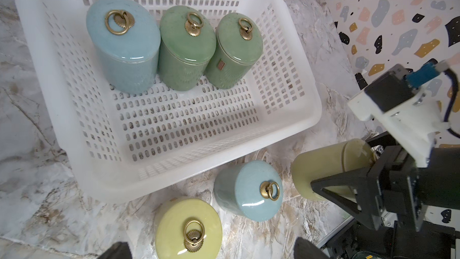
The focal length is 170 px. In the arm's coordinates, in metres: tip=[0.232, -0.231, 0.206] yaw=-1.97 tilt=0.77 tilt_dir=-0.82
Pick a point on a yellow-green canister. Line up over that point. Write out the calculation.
Yellow-green canister: pixel (187, 237)
Spot straight below the gripper: (178, 221)
Offset right in the picture ≈ 0.009 m
Offset up in the picture ≈ -0.014 m
Picture right, in the arm's axes = (cos(yaw), sin(yaw)) = (cos(-1.97), sin(-1.97)) = (-0.389, -0.921)
Picture up, in the arm's axes = (-sin(yaw), cos(yaw)) = (0.921, -0.389)
Move = offset right × picture right + offset up × picture up = 0.009 × (-0.389, -0.921) + (-0.014) × (0.921, -0.389) = (-0.016, -0.003) m
Goal = tip + move = (0.232, -0.231) + (-0.016, -0.003) = (0.216, -0.234) m
Length of the move = √((-0.016)² + (-0.003)²) = 0.016 m
Already lined up (within 0.02 m)? 0.016 < 0.02, so yes
